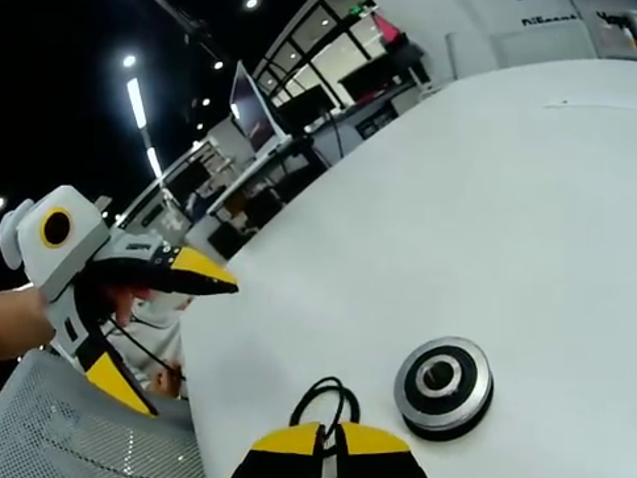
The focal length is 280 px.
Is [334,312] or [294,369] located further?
[334,312]

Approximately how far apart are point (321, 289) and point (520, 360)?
0.17 metres

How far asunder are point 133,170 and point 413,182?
4256mm

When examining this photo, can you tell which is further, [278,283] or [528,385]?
[278,283]

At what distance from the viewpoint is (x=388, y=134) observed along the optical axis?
0.58 meters

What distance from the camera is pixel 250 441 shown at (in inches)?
5.53

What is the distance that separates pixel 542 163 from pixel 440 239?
0.13 metres

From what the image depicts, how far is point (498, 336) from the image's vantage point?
4.24 inches

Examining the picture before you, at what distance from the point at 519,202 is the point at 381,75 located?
8.384ft

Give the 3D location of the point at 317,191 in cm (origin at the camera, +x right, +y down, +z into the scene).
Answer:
(-0.2, -8.8, 51.1)

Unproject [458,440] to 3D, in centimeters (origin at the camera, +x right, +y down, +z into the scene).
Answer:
(5.7, 7.9, 8.0)

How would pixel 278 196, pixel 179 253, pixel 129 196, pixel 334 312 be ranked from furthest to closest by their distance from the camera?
pixel 129 196 > pixel 278 196 > pixel 334 312 > pixel 179 253

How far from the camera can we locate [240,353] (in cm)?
23.2

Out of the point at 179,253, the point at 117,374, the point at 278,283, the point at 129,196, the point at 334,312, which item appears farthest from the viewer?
the point at 129,196

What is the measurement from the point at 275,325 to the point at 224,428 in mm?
100

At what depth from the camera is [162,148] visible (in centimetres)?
350.9

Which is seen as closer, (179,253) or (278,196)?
(179,253)

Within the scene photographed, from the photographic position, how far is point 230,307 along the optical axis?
330 millimetres

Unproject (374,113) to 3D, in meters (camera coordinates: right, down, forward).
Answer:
(0.379, -0.897, 1.808)

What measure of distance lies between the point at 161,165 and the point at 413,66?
3.69 m

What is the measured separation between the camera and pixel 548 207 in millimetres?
147

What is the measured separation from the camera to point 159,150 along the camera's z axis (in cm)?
348.5

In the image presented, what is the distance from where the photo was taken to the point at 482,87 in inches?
21.57
